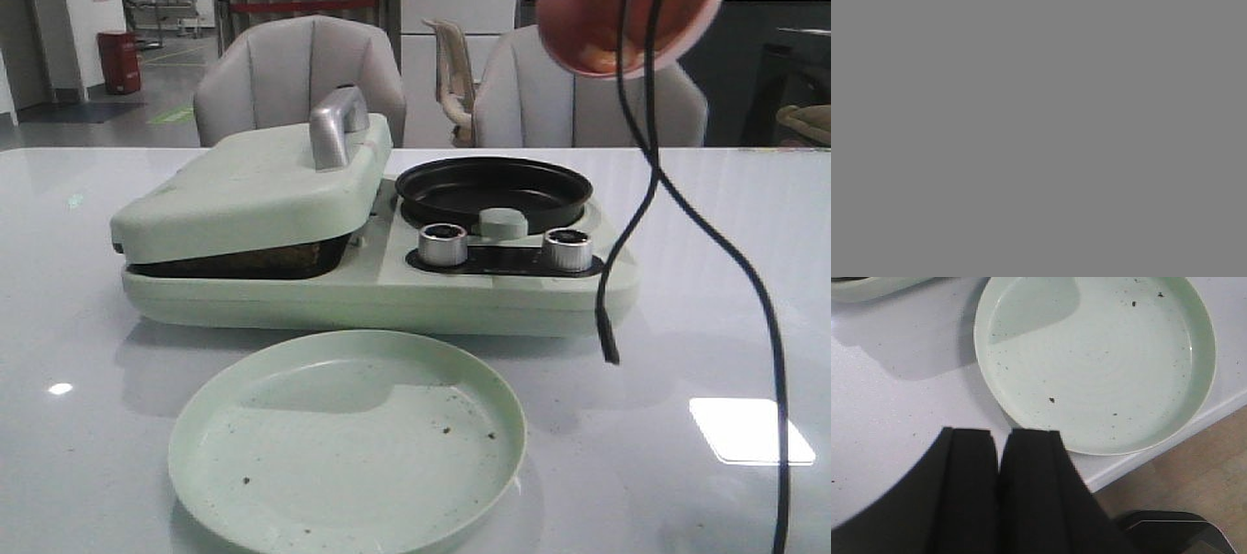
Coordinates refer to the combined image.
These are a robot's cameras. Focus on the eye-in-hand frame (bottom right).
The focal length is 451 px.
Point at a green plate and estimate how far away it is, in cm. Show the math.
Position in the image: (1093, 343)
Edges: (986, 286), (1205, 399)
Size in the image = sqrt((1205 - 986)^2 + (399 - 286)^2) = 246 px
Real size ≈ 18.7 cm
Depth = focal length * real size / size in the image = 451 * 18.7 / 246 = 34.3 cm
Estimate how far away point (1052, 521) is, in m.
0.079
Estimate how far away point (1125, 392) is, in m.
0.353
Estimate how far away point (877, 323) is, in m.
0.366
